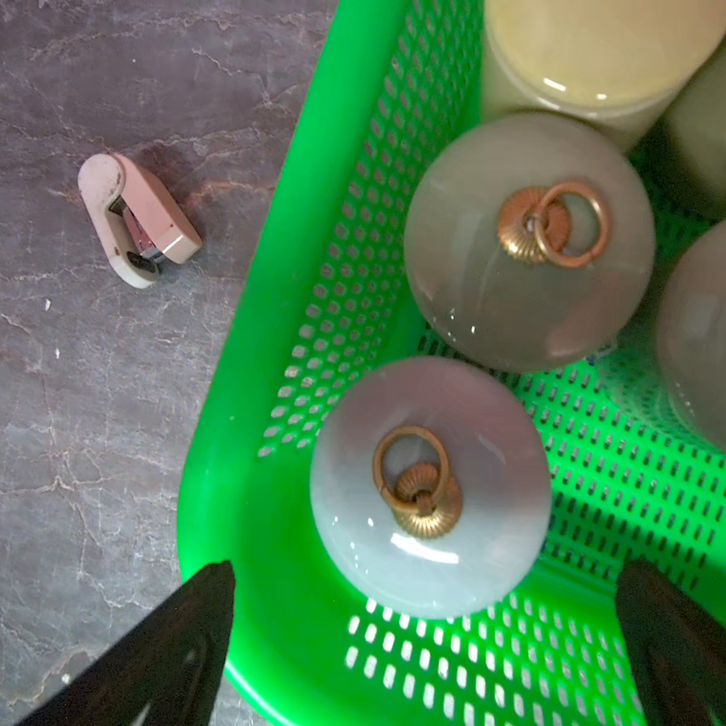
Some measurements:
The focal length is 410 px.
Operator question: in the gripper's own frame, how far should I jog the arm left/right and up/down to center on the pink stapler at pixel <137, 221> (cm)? 16.1 centimetres left; 4.9 centimetres up
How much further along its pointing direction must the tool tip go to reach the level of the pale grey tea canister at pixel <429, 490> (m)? 0.034 metres
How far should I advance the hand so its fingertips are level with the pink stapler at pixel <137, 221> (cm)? 17.4 centimetres
